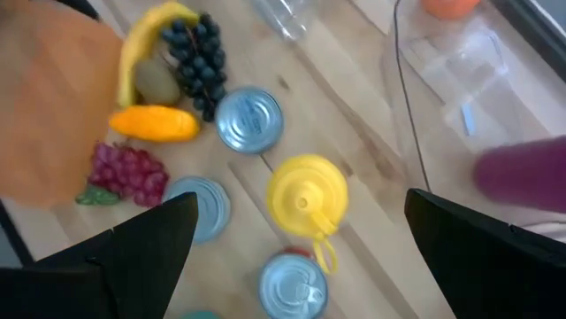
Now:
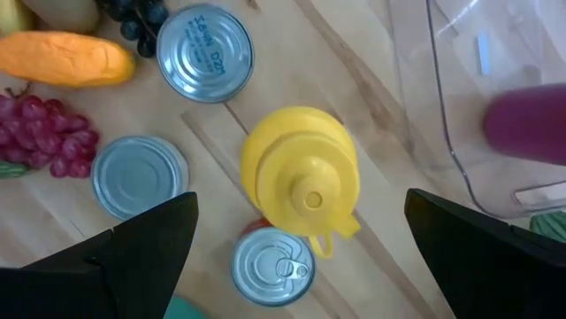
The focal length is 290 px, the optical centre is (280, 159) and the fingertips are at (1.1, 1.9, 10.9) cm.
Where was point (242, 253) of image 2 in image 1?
[268, 278]
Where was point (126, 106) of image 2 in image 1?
[190, 156]
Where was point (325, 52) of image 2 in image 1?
[338, 119]
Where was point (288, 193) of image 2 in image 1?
[289, 201]
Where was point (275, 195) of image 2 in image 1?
[281, 203]
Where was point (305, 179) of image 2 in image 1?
[300, 193]
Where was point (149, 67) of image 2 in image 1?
[209, 128]
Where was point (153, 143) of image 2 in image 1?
[206, 183]
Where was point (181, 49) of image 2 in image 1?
[232, 116]
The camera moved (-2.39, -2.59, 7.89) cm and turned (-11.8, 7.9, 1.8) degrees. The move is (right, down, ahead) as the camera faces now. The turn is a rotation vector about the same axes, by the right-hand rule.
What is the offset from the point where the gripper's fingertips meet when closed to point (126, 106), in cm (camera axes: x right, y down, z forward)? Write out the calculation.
In image 1: (190, 156)
Lens distortion: small
With the camera's turn undone = (190, 156) rotated by (11.8, -7.9, -1.8) degrees = (140, 97)
Disparity in x = 140 - 126 = 14 px
Pixels from centre = 140 - 280 = -140 px
Depth = (focal length * move right - pixels from centre * move ahead) / disparity = (290 * (-2.39) - (-140) * 7.89) / 14 = (-693.1 - (-1104.6)) / 14 = 411.5 / 14 = 29.4 cm
Right of the camera: about -15.8 cm
Down from the camera: about -5.5 cm
From the fingertips = (right, down, depth) - fingertips = (-15.8, -5.5, 29.4) - (1.1, 1.9, 10.9) = (-16.9, -7.4, 18.5) cm
Between the fingers? no
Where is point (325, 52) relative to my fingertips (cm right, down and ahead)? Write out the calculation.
In image 1: (338, 119)
Lens distortion: small
With the camera's turn undone = (338, 119) rotated by (11.8, -7.9, -1.8) degrees = (297, 55)
Disparity in x = 297 - 325 = -28 px
Pixels from centre = 297 - 280 = 17 px
Depth = (focal length * move right - pixels from centre * move ahead) / disparity = (290 * (-2.39) - 17 * 7.89) / (-28) = (-693.1 - 134.13) / (-28) = -827.23 / (-28) = 29.5 cm
Right of the camera = (x - centre x) * depth / focal length = (325 - 280) * 29.5 / 290 = 4.6 cm
Down from the camera = (y - centre y) * depth / focal length = (52 - 159) * 29.5 / 290 = -10.9 cm
From the fingertips = (right, down, depth) - fingertips = (4.6, -10.9, 29.5) - (1.1, 1.9, 10.9) = (3.5, -12.8, 18.6) cm
Between the fingers? no
